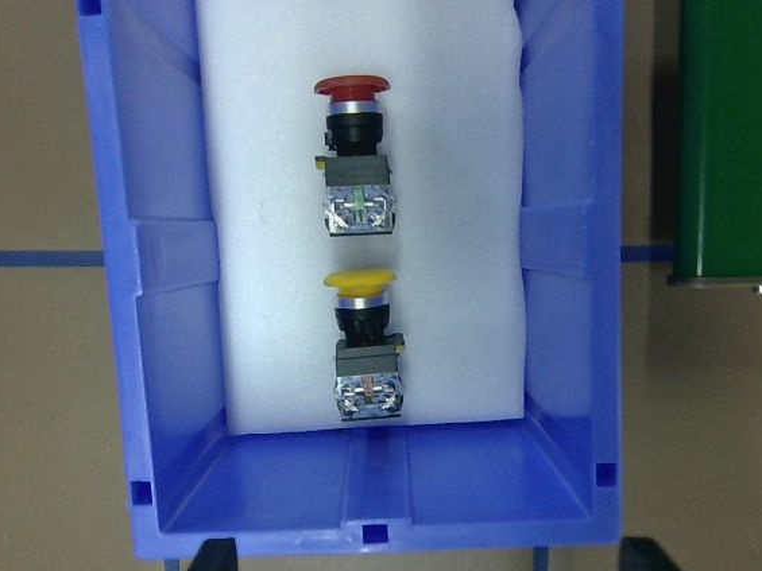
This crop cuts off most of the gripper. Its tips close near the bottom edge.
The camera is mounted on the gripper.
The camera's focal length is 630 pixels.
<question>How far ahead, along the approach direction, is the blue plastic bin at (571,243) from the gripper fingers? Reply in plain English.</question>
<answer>It's 110 mm.</answer>
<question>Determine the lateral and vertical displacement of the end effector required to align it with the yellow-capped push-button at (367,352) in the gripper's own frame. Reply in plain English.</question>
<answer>It's 23 mm to the left and 25 mm up.</answer>
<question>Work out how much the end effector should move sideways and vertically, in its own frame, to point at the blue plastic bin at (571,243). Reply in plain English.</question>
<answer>The sideways and vertical offset from the gripper's axis to the blue plastic bin at (571,243) is 64 mm to the right and 80 mm up.</answer>
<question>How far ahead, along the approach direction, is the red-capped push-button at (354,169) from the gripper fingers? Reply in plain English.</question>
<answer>It's 164 mm.</answer>
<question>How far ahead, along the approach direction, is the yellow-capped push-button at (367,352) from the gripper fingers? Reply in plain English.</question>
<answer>It's 167 mm.</answer>
